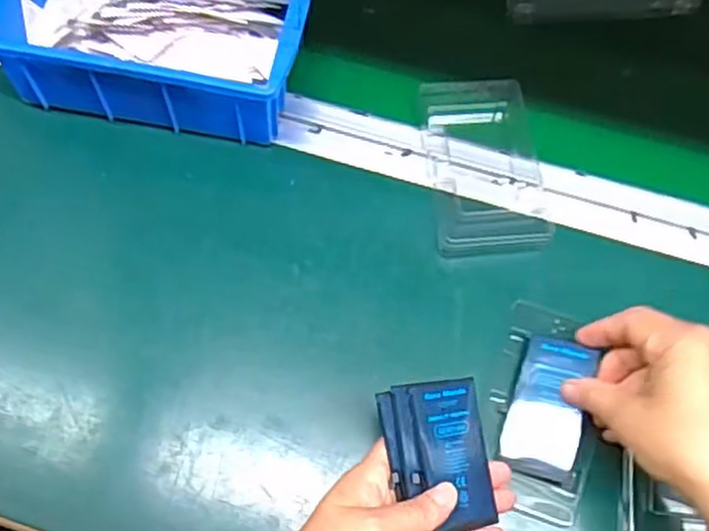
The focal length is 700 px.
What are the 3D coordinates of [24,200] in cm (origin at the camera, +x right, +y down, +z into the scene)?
(-23.1, -4.3, 49.5)

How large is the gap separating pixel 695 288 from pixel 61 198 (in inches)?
17.06

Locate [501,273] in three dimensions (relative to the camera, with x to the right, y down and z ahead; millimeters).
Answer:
(95, 8, 471)

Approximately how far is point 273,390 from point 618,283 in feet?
0.775

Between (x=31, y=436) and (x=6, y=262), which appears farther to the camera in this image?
(x=6, y=262)

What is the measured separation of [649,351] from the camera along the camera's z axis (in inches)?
14.86

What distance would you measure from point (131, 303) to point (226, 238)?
0.253 ft

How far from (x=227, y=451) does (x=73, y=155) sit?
0.239 meters

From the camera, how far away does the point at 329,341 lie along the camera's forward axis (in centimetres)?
45.5

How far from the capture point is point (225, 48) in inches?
19.62

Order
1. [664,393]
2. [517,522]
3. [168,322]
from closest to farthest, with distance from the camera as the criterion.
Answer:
1. [664,393]
2. [517,522]
3. [168,322]

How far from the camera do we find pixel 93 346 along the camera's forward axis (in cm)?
44.8

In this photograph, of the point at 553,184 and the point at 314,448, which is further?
the point at 553,184

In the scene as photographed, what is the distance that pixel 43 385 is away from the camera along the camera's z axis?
0.440 metres

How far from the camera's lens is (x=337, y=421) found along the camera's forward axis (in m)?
0.432

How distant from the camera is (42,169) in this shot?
19.77 inches

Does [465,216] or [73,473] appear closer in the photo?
[73,473]

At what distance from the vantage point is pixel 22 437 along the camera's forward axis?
1.387 feet

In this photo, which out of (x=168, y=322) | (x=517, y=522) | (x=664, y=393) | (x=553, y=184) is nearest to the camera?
(x=664, y=393)

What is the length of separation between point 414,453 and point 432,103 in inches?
10.14

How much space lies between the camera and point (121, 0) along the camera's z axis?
1.587 feet

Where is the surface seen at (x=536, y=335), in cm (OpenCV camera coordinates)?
(11.4, 4.7, 44.9)

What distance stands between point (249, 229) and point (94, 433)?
17.0 cm
